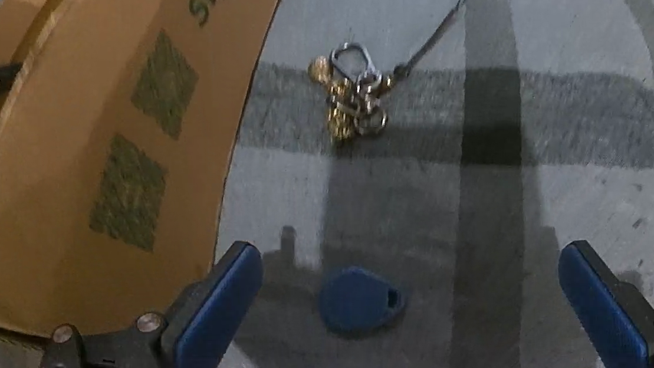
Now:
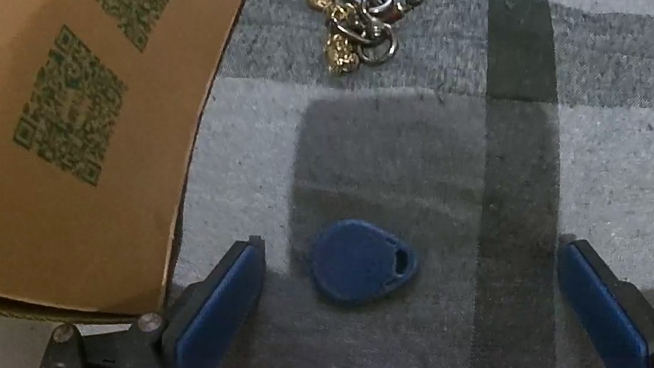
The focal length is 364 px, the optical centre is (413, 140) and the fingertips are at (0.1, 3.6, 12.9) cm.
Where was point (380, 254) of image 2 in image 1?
[375, 294]
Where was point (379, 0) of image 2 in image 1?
[371, 78]
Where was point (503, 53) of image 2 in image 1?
[477, 123]
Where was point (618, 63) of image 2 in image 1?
[579, 125]
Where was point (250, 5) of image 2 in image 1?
[259, 78]
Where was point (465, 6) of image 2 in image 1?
[445, 79]
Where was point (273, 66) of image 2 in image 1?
[284, 137]
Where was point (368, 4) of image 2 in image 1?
[361, 82]
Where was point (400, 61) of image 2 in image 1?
[389, 132]
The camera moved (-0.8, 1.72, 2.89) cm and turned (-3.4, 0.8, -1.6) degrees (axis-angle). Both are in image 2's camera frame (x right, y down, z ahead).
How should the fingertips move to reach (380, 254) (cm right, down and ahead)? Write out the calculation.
In image 1: (375, 294)
Lens distortion: too large to triangulate
Estimated depth ≈ 10.3 cm
Right of the camera ≈ -0.9 cm
Down from the camera ≈ 3.4 cm
Offset = (right, down, depth) − fingertips = (-0.9, 3.4, 10.3) − (0.1, 3.6, 12.9) = (-1.0, -0.2, -2.6) cm
If I closed now, would that point be between the fingertips? yes
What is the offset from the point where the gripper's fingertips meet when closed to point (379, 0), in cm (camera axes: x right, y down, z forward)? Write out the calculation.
In image 1: (371, 78)
Lens distortion: too large to triangulate
Estimated depth ≈ 14.7 cm
Right of the camera ≈ -1.4 cm
Down from the camera ≈ -6.0 cm
Offset = (right, down, depth) − fingertips = (-1.4, -6.0, 14.7) − (0.1, 3.6, 12.9) = (-1.5, -9.6, 1.8) cm
If I closed now, would that point be between the fingertips? no
